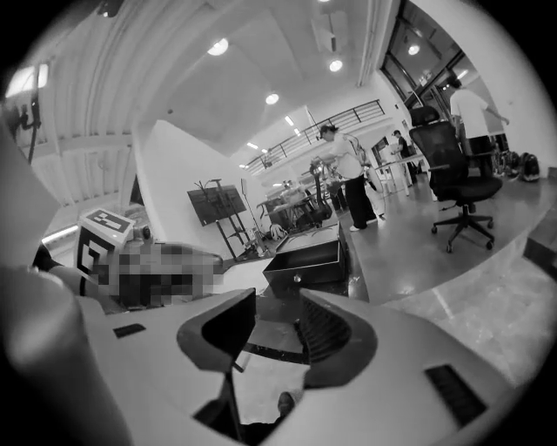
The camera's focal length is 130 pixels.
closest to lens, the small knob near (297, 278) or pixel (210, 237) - The small knob near (297, 278)
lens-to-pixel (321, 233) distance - 1.6 ft
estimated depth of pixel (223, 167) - 10.7 ft
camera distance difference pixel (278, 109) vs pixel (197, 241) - 9.2 ft
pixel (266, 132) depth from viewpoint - 20.3 ft
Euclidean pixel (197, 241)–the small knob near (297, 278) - 7.3 ft
